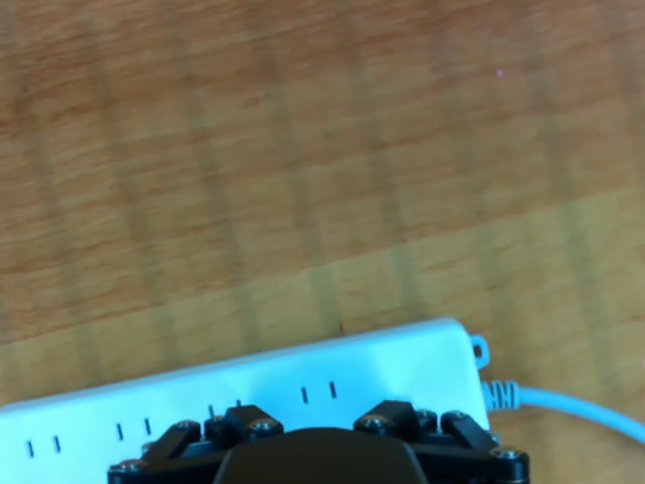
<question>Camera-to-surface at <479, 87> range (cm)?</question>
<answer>Depth: 29.3 centimetres.</answer>
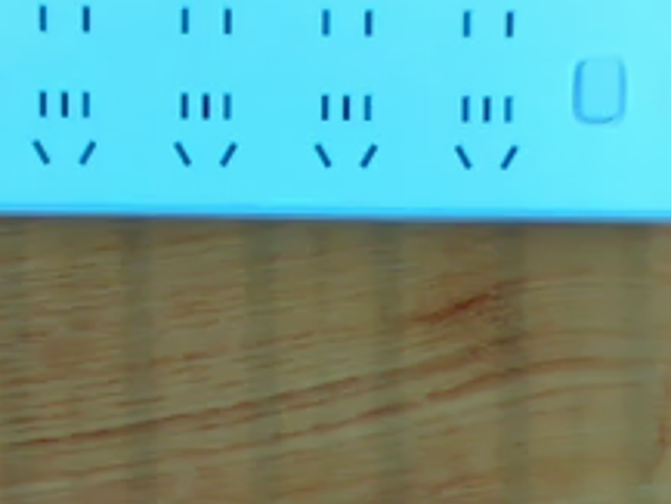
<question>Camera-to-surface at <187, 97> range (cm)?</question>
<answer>Depth: 41.0 centimetres.</answer>
